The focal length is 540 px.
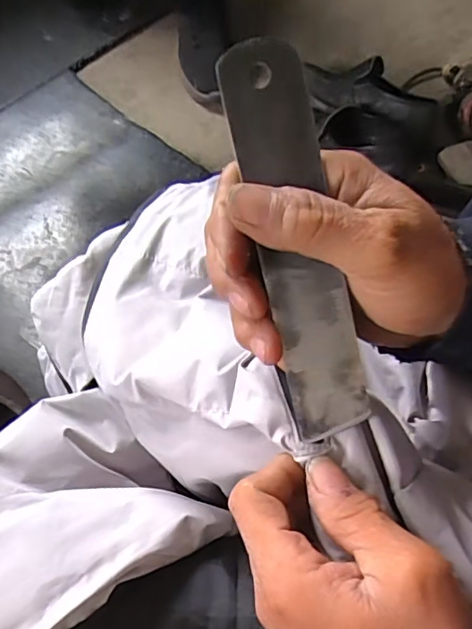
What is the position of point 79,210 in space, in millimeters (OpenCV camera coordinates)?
(-244, -149, 919)

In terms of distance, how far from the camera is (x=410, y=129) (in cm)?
85.7

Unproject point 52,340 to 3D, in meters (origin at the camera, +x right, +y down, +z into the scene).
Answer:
(-0.128, 0.024, 0.391)

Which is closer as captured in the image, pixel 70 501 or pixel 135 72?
pixel 70 501

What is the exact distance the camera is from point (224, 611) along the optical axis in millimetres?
281

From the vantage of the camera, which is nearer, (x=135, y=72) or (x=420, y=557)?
(x=420, y=557)

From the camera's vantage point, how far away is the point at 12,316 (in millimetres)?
840

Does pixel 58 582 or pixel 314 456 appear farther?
pixel 58 582

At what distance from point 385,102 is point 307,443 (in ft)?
2.472

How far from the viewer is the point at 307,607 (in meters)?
0.186

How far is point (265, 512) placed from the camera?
214 millimetres

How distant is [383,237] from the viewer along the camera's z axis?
21.4cm

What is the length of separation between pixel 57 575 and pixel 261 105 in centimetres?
23.8

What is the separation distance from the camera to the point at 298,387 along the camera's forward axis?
236 millimetres

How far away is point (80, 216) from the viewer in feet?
2.999

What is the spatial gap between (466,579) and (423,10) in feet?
3.293

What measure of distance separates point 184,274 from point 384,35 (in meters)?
0.814

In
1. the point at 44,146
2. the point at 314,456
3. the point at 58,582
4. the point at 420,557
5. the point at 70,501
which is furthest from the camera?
the point at 44,146

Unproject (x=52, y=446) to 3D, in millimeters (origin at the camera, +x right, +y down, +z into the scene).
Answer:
(-120, 90, 351)

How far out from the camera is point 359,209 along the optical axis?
0.735 feet

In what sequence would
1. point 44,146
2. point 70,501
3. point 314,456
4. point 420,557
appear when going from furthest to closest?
point 44,146, point 70,501, point 314,456, point 420,557

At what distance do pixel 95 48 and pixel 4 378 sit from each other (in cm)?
59.0

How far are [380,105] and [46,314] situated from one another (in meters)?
0.663
